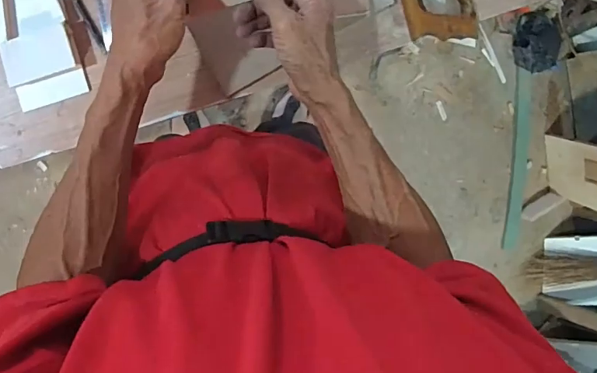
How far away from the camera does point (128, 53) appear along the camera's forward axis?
350 millimetres

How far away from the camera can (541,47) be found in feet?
4.821

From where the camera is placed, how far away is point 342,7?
0.522m

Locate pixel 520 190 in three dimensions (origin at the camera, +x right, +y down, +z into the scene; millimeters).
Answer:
(831, 49, 1648)

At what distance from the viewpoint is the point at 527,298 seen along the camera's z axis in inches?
70.96

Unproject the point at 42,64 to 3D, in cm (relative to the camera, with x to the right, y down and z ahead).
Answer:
(-27.3, -12.8, 44.9)

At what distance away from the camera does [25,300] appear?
0.320m

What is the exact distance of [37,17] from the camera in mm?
450

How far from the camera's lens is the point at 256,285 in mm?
306

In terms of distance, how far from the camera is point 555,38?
4.905 feet

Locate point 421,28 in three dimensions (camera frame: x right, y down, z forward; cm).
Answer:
(15.5, -18.0, 54.3)

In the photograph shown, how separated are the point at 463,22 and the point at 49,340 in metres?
0.565

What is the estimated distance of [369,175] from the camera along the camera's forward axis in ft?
1.377
